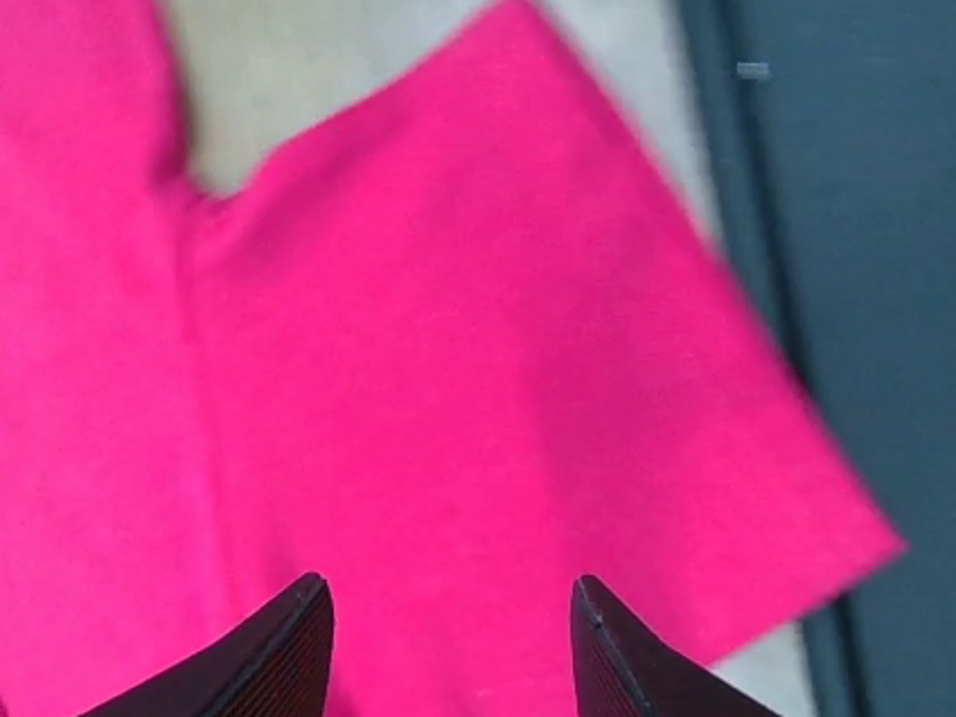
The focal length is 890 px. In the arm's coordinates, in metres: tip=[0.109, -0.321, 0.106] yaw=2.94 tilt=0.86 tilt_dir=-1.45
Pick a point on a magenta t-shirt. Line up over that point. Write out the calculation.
Magenta t-shirt: at (84, 397)
Spot straight below the gripper: (576, 529)
Offset right in the image ≈ -0.159 m
Offset up in the image ≈ 0.036 m
Image right, in the arm's axes = (cos(yaw), sin(yaw)) = (cos(2.94), sin(2.94)) = (-0.980, 0.200)
Image up, in the arm's axes = (-sin(yaw), cos(yaw)) = (-0.200, -0.980)
Move = offset right · image right + offset up · image up = -0.159 · (-0.980, 0.200) + 0.036 · (-0.200, -0.980) = (0.149, -0.067) m
New position = tip + move = (0.109, -0.321) + (0.149, -0.067) = (0.258, -0.388) m
Distance to move = √(0.149² + (-0.067)²) = 0.163 m
Lined up already (within 0.02 m)? 0.163 ≥ 0.02, so no
